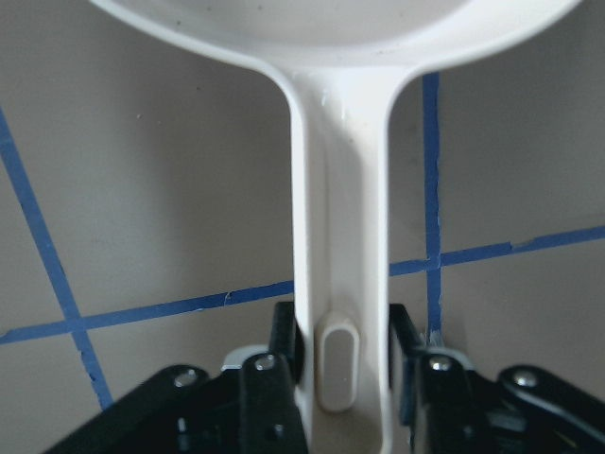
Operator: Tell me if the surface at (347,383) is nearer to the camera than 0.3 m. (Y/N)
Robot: Y
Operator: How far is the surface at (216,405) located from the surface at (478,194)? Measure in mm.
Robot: Roughly 227 mm
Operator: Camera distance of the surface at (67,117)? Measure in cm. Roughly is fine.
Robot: Roughly 23 cm
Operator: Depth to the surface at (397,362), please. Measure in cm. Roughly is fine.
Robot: Roughly 13 cm
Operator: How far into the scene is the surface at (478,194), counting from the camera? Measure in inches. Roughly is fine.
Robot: Roughly 11 in
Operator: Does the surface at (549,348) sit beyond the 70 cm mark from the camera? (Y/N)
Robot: N
